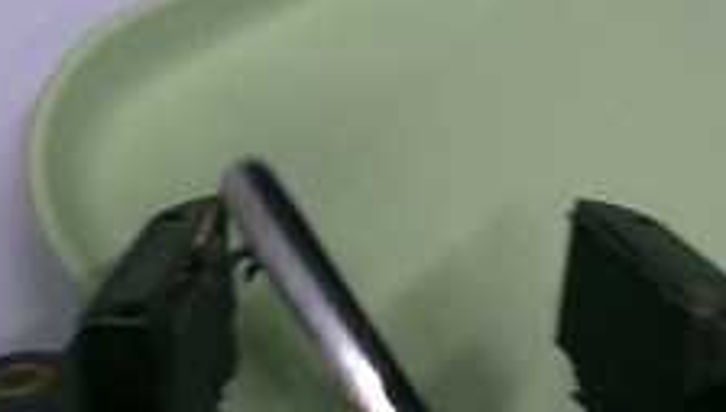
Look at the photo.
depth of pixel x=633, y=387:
8.2 cm.
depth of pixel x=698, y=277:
7.8 cm.
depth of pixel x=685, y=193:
14.3 cm.
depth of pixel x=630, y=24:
16.2 cm.
